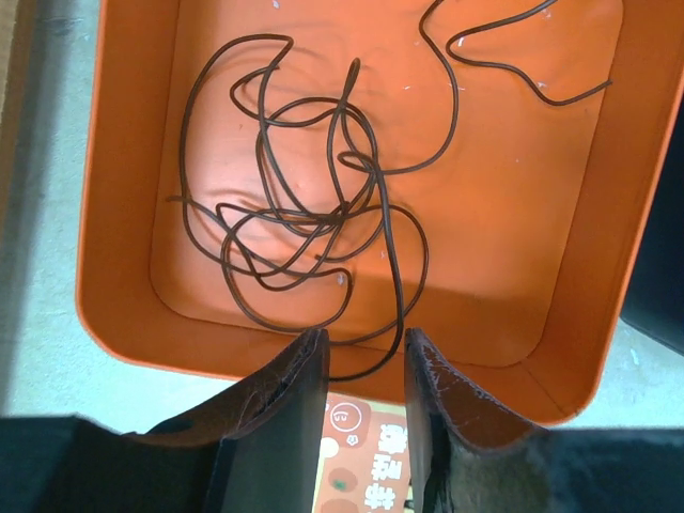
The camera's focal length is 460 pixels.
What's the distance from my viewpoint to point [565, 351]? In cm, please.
About 18.5 cm.
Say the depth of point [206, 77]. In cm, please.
Maybe 19.8 cm.
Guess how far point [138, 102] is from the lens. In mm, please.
Maybe 173 mm.
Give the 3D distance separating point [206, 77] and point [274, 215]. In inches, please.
Just about 2.5 in.
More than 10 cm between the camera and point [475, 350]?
yes
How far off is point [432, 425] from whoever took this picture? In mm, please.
Roughly 72 mm from the viewpoint.
